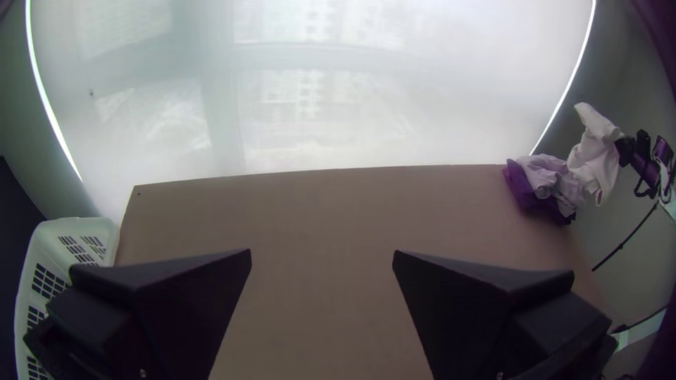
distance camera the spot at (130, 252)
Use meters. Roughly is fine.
0.32 m
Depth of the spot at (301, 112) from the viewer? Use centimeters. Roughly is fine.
62 cm
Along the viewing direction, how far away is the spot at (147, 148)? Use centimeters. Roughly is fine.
55 cm
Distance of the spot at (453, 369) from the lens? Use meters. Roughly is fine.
0.05 m
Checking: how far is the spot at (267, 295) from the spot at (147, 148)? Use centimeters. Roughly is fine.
55 cm
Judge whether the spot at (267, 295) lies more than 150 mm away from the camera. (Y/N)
Y
